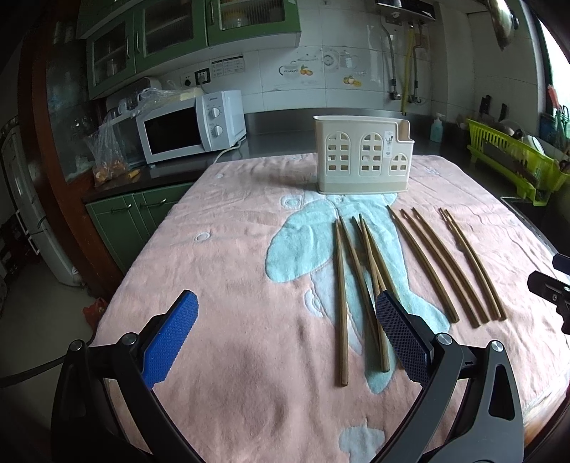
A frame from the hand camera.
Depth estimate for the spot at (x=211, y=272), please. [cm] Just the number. 26.6
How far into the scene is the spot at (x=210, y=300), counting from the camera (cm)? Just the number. 23.1
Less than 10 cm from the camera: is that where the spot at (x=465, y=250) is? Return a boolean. False
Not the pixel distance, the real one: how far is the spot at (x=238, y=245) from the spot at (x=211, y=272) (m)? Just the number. 0.059
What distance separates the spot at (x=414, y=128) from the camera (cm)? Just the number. 103.2
